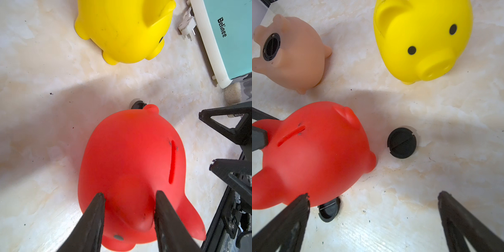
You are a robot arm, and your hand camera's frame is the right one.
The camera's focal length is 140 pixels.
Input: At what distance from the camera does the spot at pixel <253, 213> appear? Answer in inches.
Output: 10.4
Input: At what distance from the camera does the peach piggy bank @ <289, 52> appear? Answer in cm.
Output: 20.8
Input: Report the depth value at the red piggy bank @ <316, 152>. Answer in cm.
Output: 12.1
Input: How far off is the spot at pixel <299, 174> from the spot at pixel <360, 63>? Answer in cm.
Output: 20.8
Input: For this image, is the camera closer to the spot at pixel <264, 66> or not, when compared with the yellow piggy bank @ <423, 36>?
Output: Nope
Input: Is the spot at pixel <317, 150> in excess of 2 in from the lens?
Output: Yep
